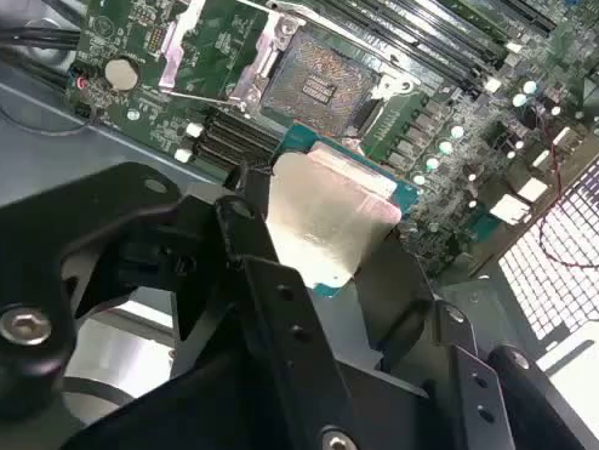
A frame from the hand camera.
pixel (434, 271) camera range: 15.3 in
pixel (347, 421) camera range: 2.6 in
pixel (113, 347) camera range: 15.1 in
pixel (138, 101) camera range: 12.3 in
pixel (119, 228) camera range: 3.4 in
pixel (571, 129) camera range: 12.1 in
